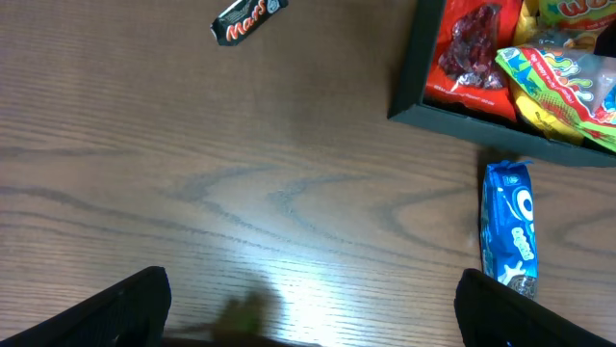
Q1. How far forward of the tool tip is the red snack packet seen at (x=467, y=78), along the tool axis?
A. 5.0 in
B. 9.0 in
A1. B

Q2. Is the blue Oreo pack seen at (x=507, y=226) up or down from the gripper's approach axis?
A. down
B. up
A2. A

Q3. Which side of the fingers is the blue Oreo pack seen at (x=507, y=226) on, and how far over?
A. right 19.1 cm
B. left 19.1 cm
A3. A

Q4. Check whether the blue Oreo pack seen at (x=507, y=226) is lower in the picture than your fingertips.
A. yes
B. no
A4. B

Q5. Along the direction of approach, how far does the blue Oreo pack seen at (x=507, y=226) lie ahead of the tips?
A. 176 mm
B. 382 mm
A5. A

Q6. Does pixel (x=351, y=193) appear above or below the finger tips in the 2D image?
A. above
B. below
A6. A

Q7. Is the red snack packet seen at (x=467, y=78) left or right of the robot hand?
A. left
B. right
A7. B

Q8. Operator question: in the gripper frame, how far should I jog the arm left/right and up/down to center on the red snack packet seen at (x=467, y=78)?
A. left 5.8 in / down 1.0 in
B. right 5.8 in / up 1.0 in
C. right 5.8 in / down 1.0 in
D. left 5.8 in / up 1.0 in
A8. B

